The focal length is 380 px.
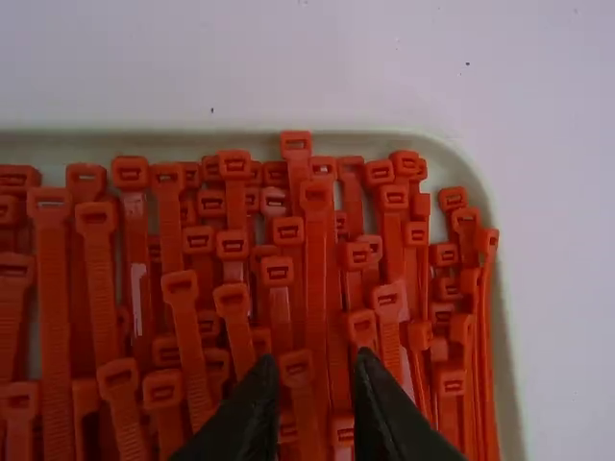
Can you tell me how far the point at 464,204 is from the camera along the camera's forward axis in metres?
0.135

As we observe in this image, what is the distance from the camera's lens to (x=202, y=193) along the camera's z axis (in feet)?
0.359

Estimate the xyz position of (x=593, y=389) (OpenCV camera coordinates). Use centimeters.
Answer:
(11.4, 6.4, 15.3)

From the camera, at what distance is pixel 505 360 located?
0.128 metres

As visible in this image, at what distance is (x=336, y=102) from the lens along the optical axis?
137 mm

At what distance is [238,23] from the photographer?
0.131m

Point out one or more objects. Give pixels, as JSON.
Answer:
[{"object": "orange cable ties", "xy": [191, 287]}]

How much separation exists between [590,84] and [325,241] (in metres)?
0.160

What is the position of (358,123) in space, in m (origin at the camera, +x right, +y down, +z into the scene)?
(0.016, -0.041, 0.139)

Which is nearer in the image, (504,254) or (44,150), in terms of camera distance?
(44,150)

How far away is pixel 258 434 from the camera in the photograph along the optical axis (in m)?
0.078

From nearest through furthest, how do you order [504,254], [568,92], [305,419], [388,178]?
1. [305,419]
2. [388,178]
3. [504,254]
4. [568,92]

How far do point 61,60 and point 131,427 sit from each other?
0.354 feet

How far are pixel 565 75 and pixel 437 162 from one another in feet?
0.303

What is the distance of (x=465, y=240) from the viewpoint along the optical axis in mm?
132

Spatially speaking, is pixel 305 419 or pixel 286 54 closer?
pixel 305 419

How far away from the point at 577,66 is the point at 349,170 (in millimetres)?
135

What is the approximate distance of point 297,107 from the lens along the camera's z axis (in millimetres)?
133
